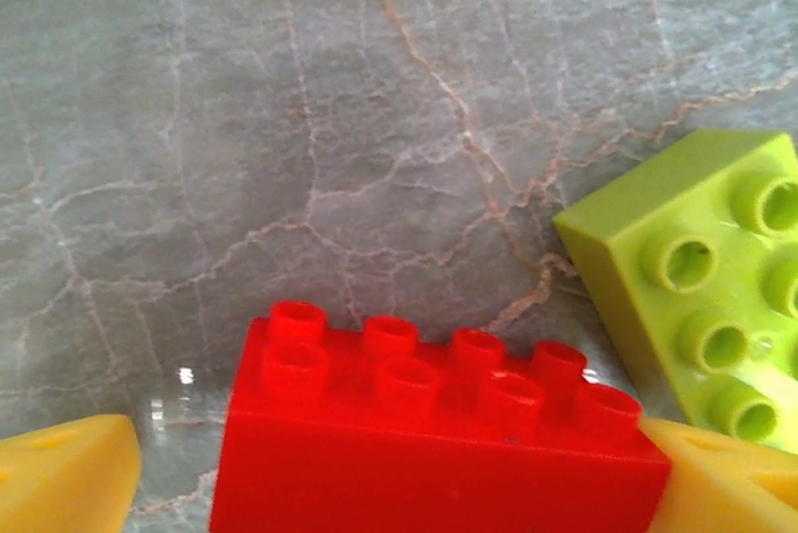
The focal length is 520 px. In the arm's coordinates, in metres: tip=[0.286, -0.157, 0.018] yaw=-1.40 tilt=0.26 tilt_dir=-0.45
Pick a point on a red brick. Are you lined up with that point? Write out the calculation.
Red brick: at (435, 452)
Going straight down, the gripper lands at: (375, 441)
Gap right in the picture ≈ 0.005 m
Gap up in the picture ≈ 0.013 m (as if seen from straight overhead; perspective puts the point's pixel below the landing spot)
Picture right, in the arm's axes = (cos(yaw), sin(yaw)) = (cos(-1.40), sin(-1.40)) = (0.170, -0.985)
Picture up, in the arm's axes = (-sin(yaw), cos(yaw)) = (0.985, 0.170)
Move = gap right · picture right + gap up · picture up = 0.005 · (0.170, -0.985) + 0.013 · (0.985, 0.170) = (0.014, -0.003) m
New position = tip + move = (0.286, -0.157) + (0.014, -0.003) = (0.300, -0.160) m
Length of the move = √(0.014² + (-0.003)²) = 0.014 m
Lined up (within 0.02 m)? 0.014 < 0.02, so yes
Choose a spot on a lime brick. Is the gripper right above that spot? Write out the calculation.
Lime brick: at (712, 281)
Going straight down, the gripper lands at: (375, 441)
Gap right in the picture ≈ 0.053 m
Gap up in the picture ≈ 0.030 m
Picture right, in the arm's axes = (cos(yaw), sin(yaw)) = (cos(-1.40), sin(-1.40)) = (0.170, -0.985)
Picture up, in the arm's axes = (-sin(yaw), cos(yaw)) = (0.985, 0.170)
Move = gap right · picture right + gap up · picture up = 0.053 · (0.170, -0.985) + 0.030 · (0.985, 0.170) = (0.039, -0.047) m
New position = tip + move = (0.286, -0.157) + (0.039, -0.047) = (0.325, -0.204) m
Length of the move = √(0.039² + (-0.047)²) = 0.061 m
Lined up (within 0.02 m)? 0.061 ≥ 0.02, so no
